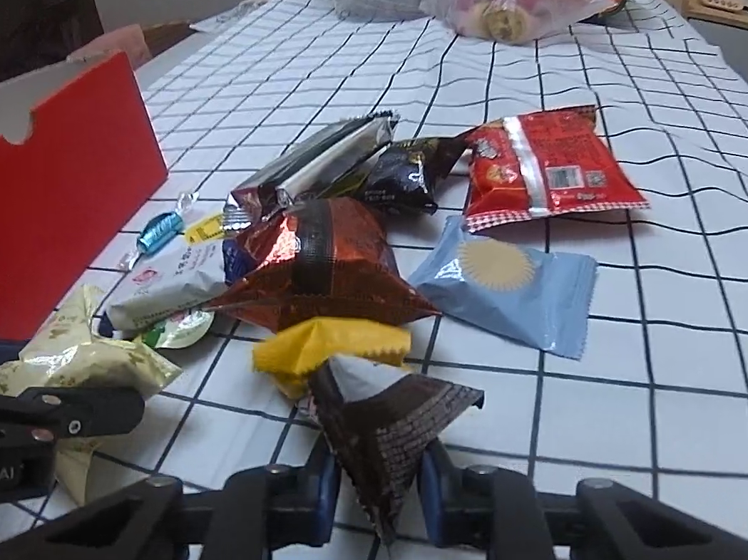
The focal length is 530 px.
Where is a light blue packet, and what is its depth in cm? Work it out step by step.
Location: (505, 286)
Edge pixels: (423, 260), (587, 310)
Size in the image = sqrt((587 - 423)^2 + (310 - 260)^2) = 171 px
Actual size ≈ 7.8 cm
Depth = focal length * actual size / size in the image = 530 * 7.8 / 171 = 24.2 cm
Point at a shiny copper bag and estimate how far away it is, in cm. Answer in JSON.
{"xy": [319, 263], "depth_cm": 20.0}
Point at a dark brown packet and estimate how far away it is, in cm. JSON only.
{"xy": [383, 427], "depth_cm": 12.6}
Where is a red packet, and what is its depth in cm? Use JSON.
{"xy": [547, 172], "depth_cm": 27.2}
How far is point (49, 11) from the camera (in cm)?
242.5
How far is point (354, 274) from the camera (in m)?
0.201
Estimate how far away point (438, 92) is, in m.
0.425
